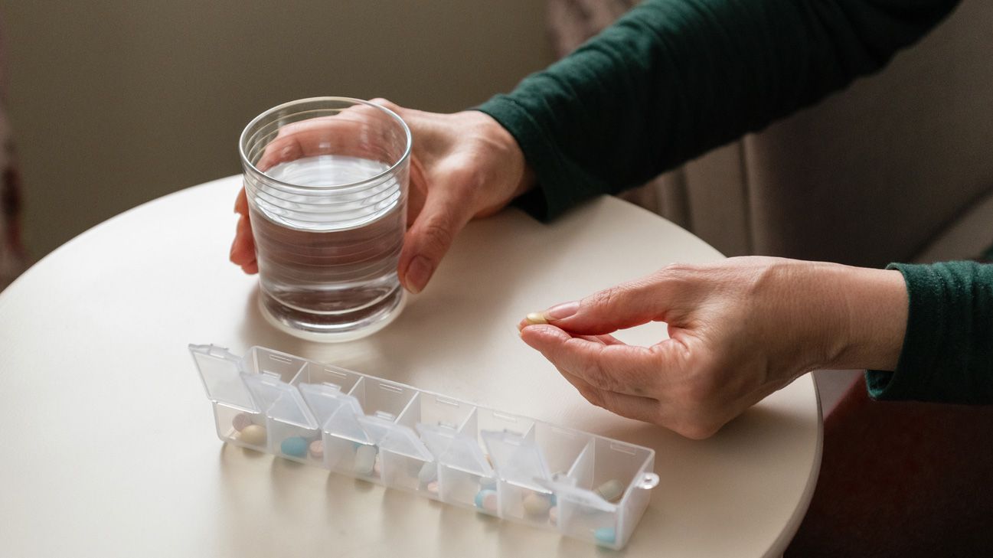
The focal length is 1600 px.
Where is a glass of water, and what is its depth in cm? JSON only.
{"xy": [328, 214], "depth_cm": 60.9}
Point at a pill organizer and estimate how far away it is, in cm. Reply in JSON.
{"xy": [428, 444], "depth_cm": 56.1}
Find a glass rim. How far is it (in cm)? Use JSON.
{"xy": [326, 99], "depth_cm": 65.3}
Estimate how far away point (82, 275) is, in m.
0.668
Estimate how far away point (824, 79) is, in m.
0.800
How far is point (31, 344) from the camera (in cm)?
63.0
